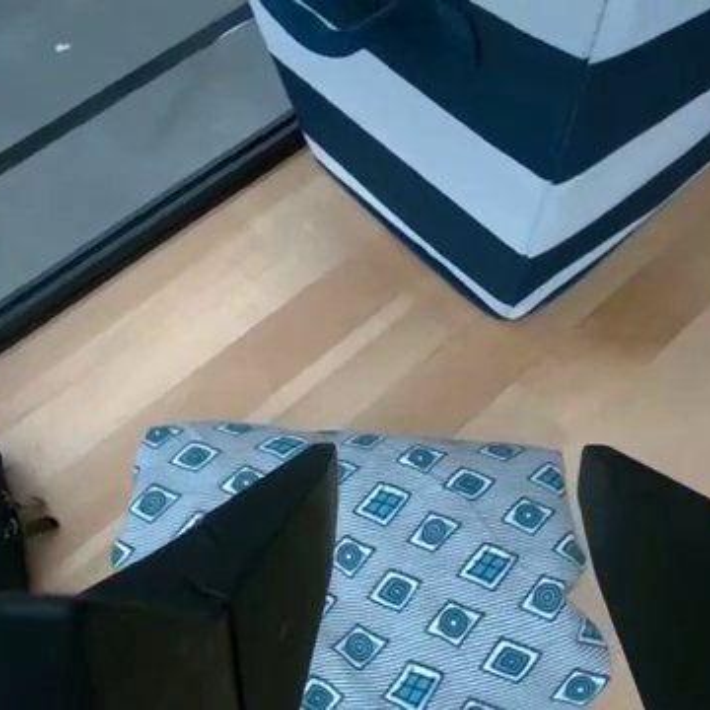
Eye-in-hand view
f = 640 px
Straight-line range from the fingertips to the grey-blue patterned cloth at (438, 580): 191 mm.
